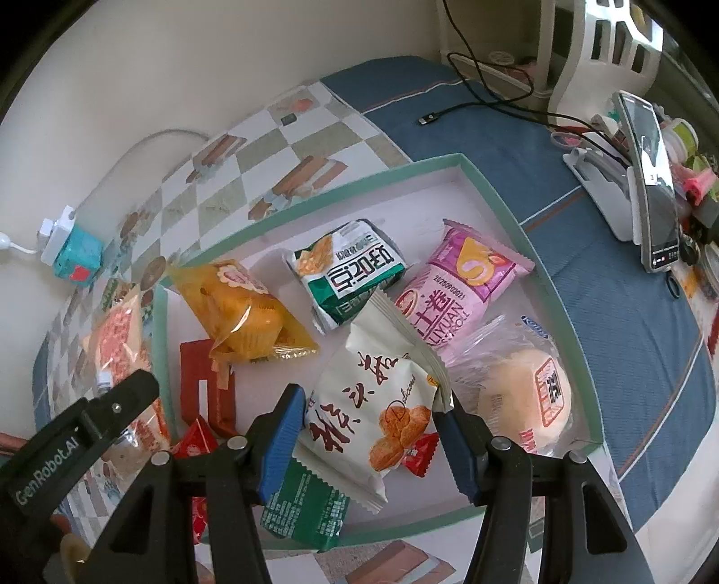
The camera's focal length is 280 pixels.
In this image, the depth of pixel (275, 214) is roughly 196 mm.
The front-to-back separation from pixel (259, 464) back to pixel (298, 218) is 138 mm.
The segment joining pixel (561, 211) and pixel (346, 158) has a length of 207 mm.
The depth at pixel (285, 87) is 315 mm.
In the real scene, pixel (285, 87) and pixel (460, 334) are separated by 450 mm, point to point.
Relative to the camera, pixel (346, 158) sits at a depth of 238 mm.
The direct distance between pixel (259, 464) and pixel (298, 218) works out to 184 mm.
